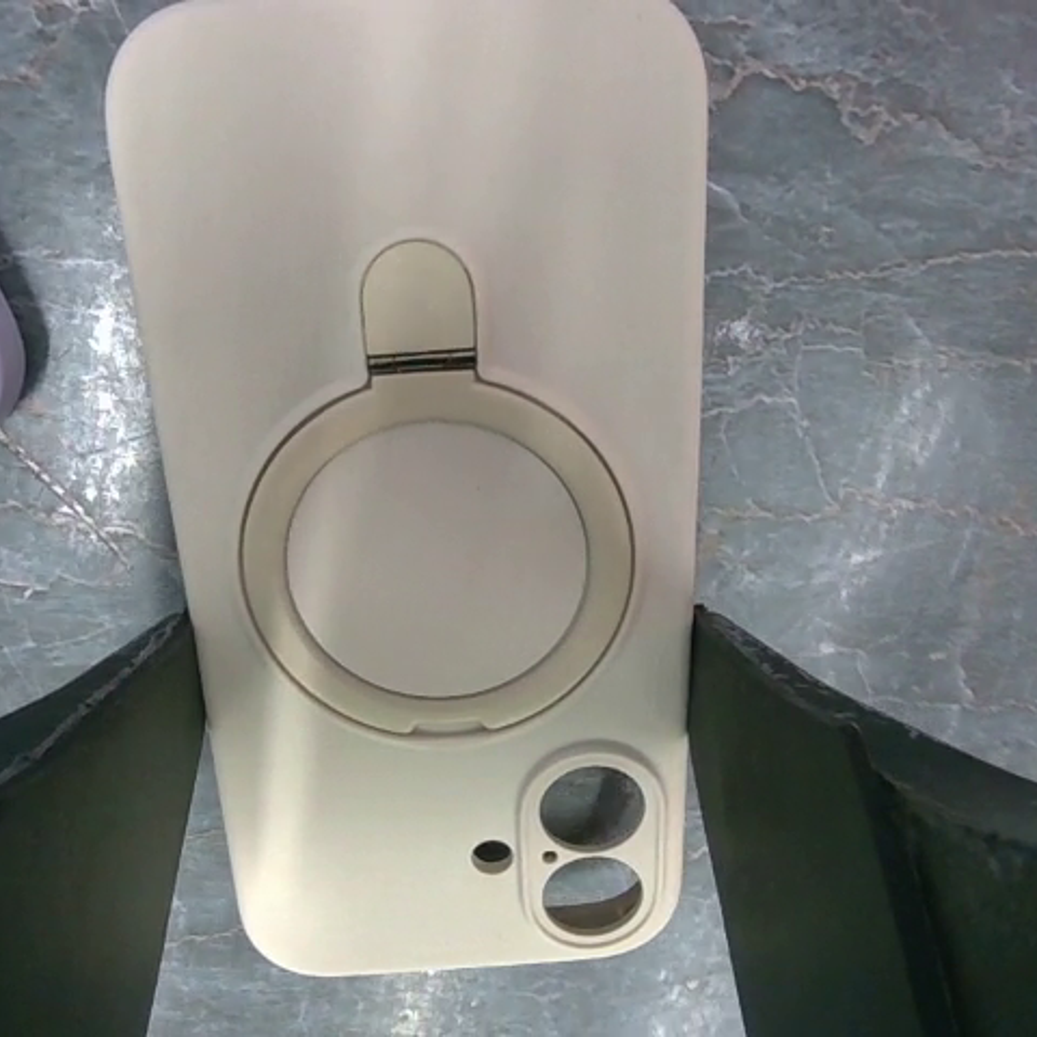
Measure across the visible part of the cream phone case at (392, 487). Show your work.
Real size ≈ 7.1 cm
Edge pixels: (169, 487), (696, 487)
Size in the image = 696 − 169 = 527 px
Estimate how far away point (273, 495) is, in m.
0.126
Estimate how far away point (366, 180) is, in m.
0.112
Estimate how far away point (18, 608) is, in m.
0.148
